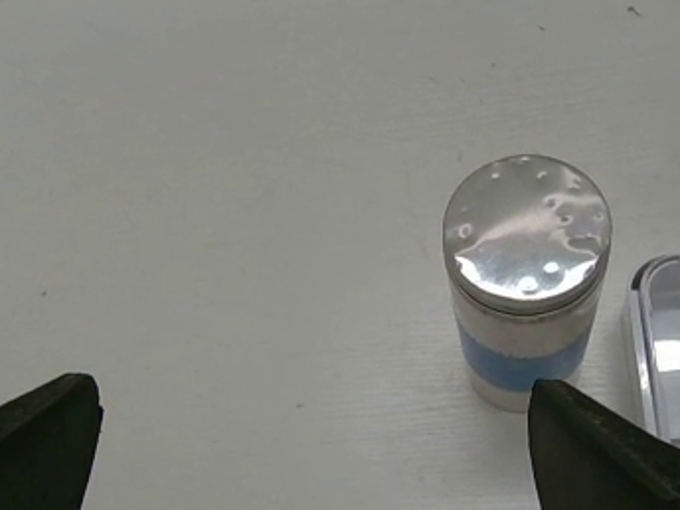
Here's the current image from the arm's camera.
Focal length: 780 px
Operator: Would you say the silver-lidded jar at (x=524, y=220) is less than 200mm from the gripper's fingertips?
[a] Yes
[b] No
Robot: a
